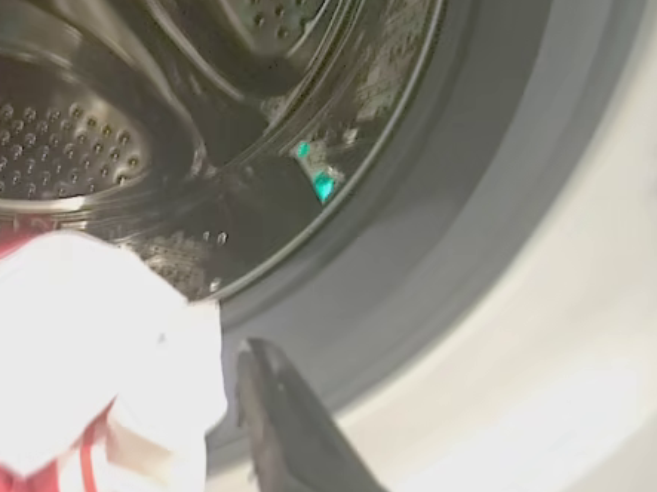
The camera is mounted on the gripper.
Q: From where the camera stands, is the washing machine near (580, 356) or the spot at (57, 98) closer?
A: the spot at (57, 98) B: the washing machine near (580, 356)
A: B: the washing machine near (580, 356)
Q: For this image, determine the depth of the spot at (509, 436).
A: 305 mm B: 164 mm
A: A: 305 mm
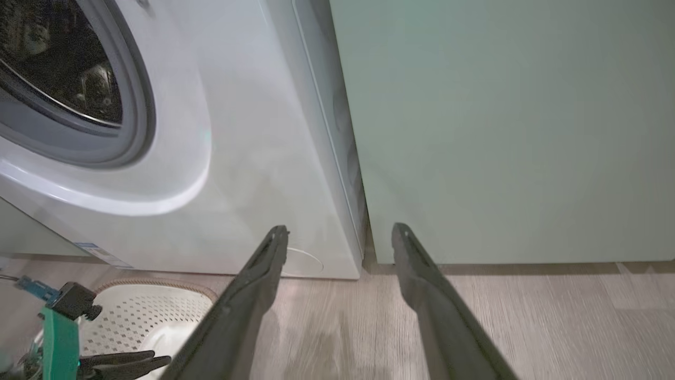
Q: From where the camera stands, is the spot at (577, 249) or the pale green cabinet near (501, 132) closer?
A: the pale green cabinet near (501, 132) B: the spot at (577, 249)
A: A: the pale green cabinet near (501, 132)
Q: For this image, determine the depth of the washing machine near (237, 158).
A: 113 mm B: 412 mm C: 267 mm D: 173 mm
A: C: 267 mm
